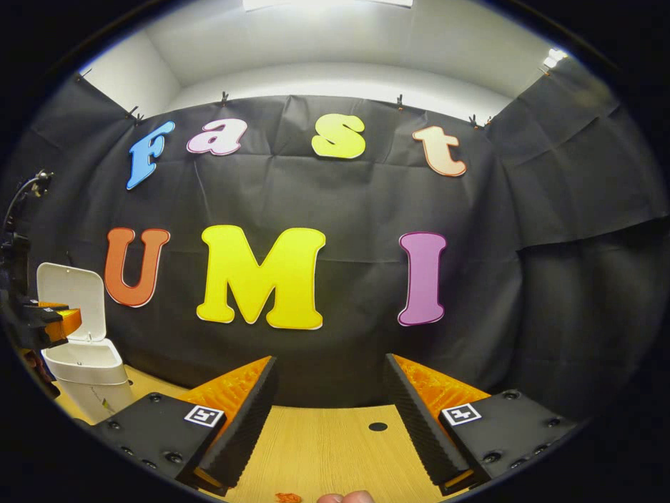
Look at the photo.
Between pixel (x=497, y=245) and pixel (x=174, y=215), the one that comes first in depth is pixel (x=174, y=215).
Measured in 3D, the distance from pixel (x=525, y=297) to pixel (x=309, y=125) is 43.0 inches.
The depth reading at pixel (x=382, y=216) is 25.8 inches.
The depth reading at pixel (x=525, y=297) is 24.4 inches.
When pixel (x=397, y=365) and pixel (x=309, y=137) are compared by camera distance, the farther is pixel (x=309, y=137).
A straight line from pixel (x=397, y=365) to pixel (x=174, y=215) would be 28.8 inches long.
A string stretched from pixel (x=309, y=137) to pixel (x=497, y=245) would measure 31.7 inches.
